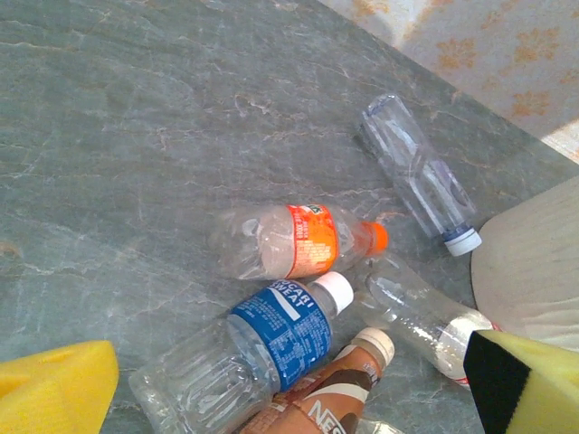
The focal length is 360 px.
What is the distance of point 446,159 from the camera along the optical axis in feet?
1.484

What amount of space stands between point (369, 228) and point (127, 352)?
0.703ft

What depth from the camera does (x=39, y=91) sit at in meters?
0.278

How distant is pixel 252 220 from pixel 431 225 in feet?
0.706

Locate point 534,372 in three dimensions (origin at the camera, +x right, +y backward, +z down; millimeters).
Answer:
(47, -66, 29)

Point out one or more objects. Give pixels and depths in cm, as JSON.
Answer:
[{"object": "blue-label bottle", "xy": [272, 339], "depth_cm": 21.5}, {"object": "orange-capped bottle", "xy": [298, 239], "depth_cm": 25.8}, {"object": "brown-label bottle", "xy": [335, 398], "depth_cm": 23.1}]

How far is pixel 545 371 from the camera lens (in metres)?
0.066

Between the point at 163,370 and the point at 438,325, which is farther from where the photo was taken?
the point at 438,325

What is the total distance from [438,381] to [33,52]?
0.451 meters

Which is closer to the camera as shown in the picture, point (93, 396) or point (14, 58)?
point (93, 396)

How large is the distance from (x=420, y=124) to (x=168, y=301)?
374mm

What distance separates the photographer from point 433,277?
37.0 centimetres

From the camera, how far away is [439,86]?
0.509m

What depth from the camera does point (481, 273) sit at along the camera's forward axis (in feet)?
1.252

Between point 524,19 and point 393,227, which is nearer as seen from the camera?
point 393,227

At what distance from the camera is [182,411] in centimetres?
20.2

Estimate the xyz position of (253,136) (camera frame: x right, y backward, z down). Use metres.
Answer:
(-0.030, -0.345, -0.078)

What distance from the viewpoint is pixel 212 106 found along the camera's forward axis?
33.8cm
